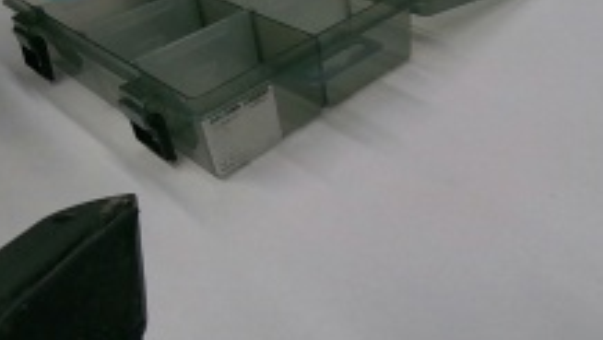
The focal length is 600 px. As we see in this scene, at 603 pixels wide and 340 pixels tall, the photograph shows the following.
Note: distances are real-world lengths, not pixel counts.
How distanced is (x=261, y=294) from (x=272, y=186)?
0.055 metres

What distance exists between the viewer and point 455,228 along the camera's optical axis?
0.723ft

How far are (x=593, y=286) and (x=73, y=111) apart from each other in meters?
0.259

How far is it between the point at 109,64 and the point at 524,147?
186 mm

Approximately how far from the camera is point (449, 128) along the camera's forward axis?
0.870 feet

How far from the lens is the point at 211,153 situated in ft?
0.823

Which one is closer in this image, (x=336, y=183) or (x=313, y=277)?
(x=313, y=277)

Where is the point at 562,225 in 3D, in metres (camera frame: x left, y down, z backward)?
(-0.097, 0.021, -0.212)

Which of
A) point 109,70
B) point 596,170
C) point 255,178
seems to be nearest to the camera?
point 596,170

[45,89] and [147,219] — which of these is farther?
[45,89]

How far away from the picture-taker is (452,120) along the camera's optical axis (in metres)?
0.269

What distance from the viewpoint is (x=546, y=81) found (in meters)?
0.282

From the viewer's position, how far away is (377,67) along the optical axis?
0.297 meters

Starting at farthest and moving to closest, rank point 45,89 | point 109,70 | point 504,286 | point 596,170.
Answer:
point 45,89 → point 109,70 → point 596,170 → point 504,286

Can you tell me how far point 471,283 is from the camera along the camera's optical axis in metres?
0.200

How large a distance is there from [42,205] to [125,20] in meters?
0.099

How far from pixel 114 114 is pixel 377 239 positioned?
0.527 feet

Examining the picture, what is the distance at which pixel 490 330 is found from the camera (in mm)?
186

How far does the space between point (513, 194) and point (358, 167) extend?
6.5 centimetres

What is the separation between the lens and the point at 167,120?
26.2 centimetres

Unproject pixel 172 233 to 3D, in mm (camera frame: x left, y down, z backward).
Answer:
(49, 25, -242)

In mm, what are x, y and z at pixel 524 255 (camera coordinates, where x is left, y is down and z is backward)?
(-79, 30, -205)
